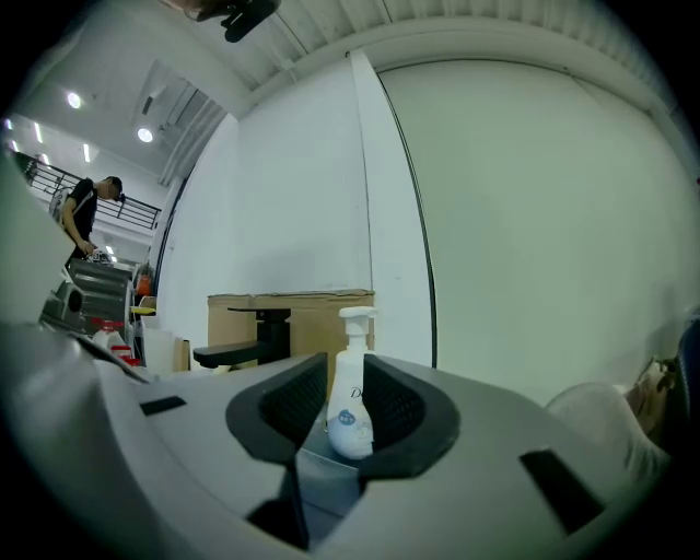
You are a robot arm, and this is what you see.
Query: How far is pixel <486, 304> from me, looking through this camera?
(A) 23.8 in
(B) 8.5 in
(C) 14.2 in
Result: (C)
Query: What distance is the pump bottle at <352, 410> from the camera at?
(A) 1.1 in
(B) 5.2 in
(C) 10.9 in
(D) 2.4 in
Result: (B)
Query: Need depth of pixel <377, 302> from the camera.
(A) 91.6 in
(B) 10.5 in
(C) 44.5 in
(D) 21.6 in
Result: (B)
Query: Depth ordering question: pixel <375, 362> in front of pixel <266, 211> relative to the camera?
(A) Yes
(B) No
Result: (A)
Query: what depth is pixel <483, 241> at
(A) 15.2 in
(B) 8.4 in
Result: (A)
